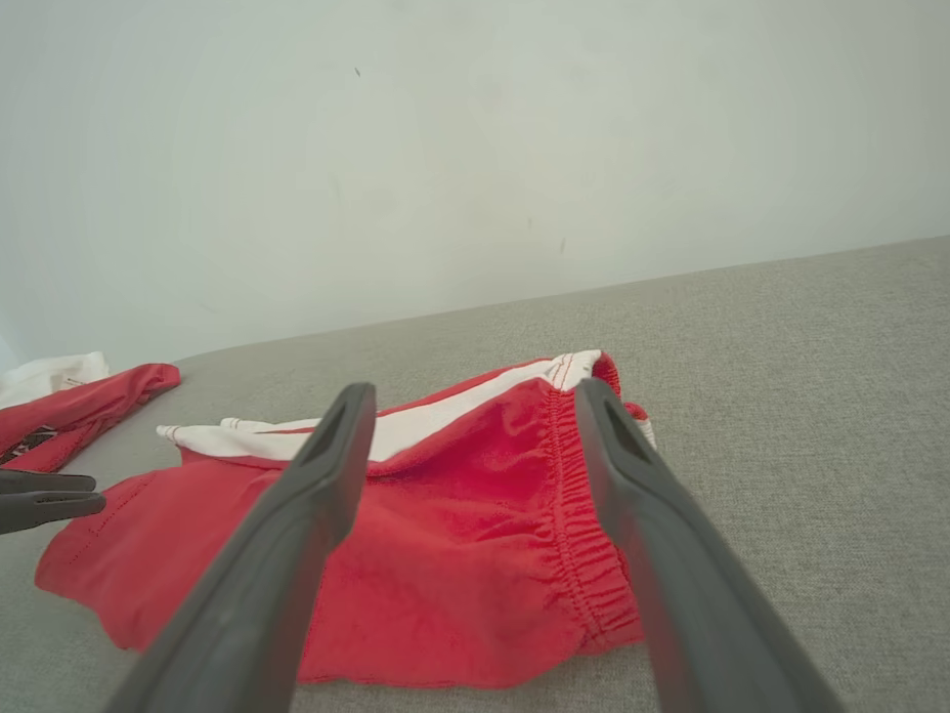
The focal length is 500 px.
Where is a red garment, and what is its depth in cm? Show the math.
Pixel: (26, 437)
Edges: (47, 396), (67, 461)
Span in pixels = sqrt((67 - 47)**2 + (461 - 396)**2) = 68 px
Real span ~ 6.1 cm
Depth = focal length * real span / span in pixels = 500 * 6.1 / 68 = 44.9 cm
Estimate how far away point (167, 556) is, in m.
0.249
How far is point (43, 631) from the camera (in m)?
0.272
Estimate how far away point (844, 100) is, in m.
0.467
